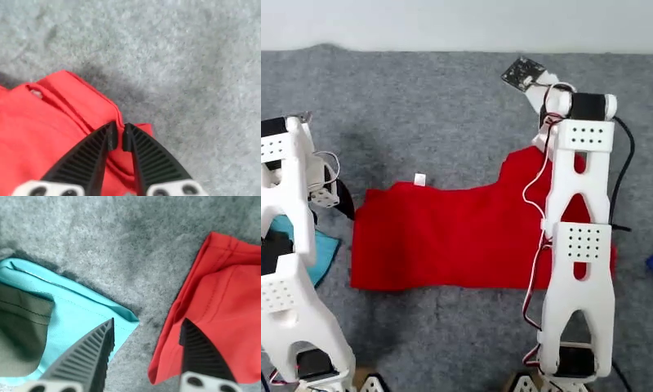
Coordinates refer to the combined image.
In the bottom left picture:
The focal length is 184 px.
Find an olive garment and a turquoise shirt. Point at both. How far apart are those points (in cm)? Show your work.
Olive garment: at (20, 326), depth ≈ 13.1 cm
Turquoise shirt: at (81, 314), depth ≈ 15.0 cm
Offset in the image plane ≈ 3.9 cm
Depth offset = 15.0 - 13.1 = 1.9 cm
Distance = sqrt(offset in the image plane^2 + depth offset^2) = sqrt(3.9^2 + 1.9^2) = 4.3 cm
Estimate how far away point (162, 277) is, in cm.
14.1
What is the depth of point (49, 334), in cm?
15.9
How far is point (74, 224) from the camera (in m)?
0.115
